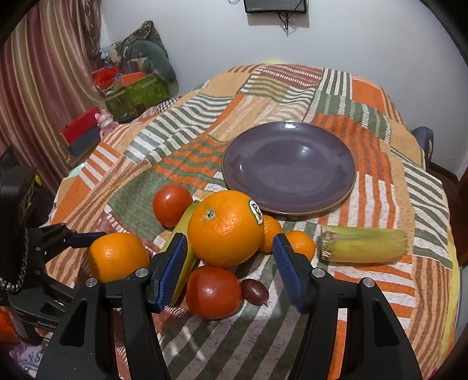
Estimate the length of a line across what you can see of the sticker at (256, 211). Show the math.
Real size ≈ 1.9 cm
Edge pixels: (250, 200), (262, 222)
Apparent size = √((262 - 250)² + (222 - 200)²) = 25 px
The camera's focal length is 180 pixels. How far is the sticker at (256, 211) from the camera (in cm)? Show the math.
Depth = focal length × real size / apparent size = 180 × 1.9 / 25 = 13.7 cm
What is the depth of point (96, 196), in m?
0.277
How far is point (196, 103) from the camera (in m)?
0.423
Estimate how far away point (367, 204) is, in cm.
17.5
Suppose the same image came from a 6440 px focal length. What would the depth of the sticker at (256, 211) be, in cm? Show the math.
Depth = focal length × real size / apparent size = 6440 × 1.9 / 25 = 489.4 cm
